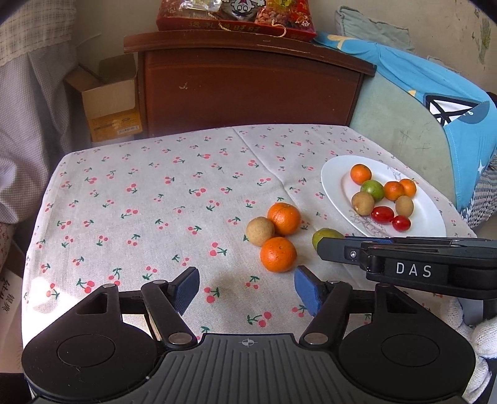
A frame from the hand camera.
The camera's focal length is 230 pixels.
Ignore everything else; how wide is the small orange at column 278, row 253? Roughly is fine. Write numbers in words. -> Three centimetres.
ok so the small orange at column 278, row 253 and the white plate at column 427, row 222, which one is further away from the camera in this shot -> The white plate.
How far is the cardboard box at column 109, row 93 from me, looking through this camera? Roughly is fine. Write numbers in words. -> Thirty-seven centimetres.
